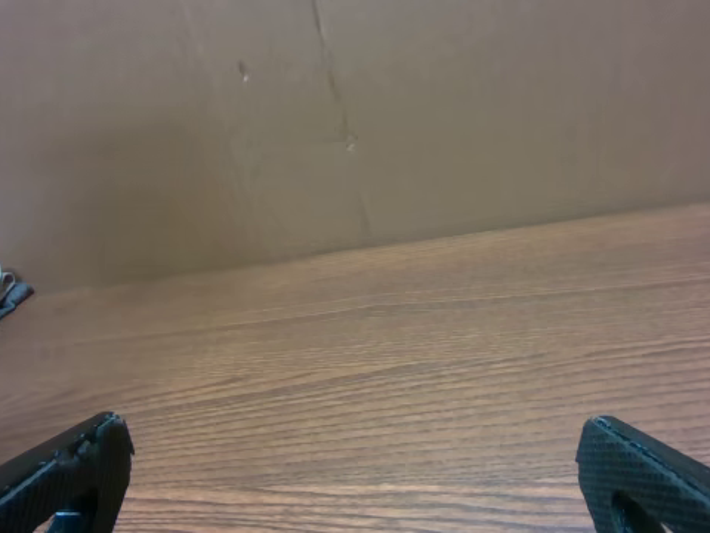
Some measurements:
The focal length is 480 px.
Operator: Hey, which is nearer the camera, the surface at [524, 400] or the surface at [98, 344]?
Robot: Closer: the surface at [524, 400]
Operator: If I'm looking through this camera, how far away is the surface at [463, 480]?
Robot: It's about 0.298m away.
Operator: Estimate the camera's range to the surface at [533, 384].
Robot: It's roughly 0.360m from the lens.
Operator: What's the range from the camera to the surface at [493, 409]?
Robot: 0.346m, roughly.
